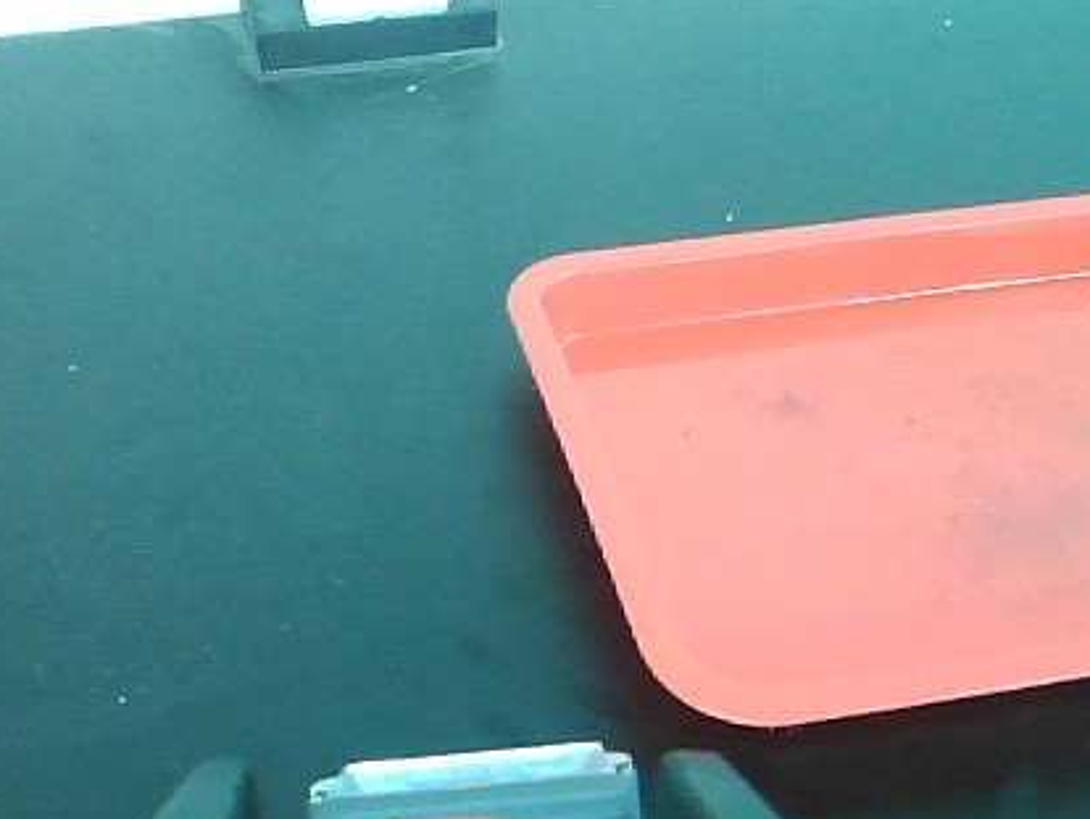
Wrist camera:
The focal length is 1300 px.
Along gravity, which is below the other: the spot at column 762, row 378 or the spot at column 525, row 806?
The spot at column 762, row 378
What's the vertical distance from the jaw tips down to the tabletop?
245 millimeters
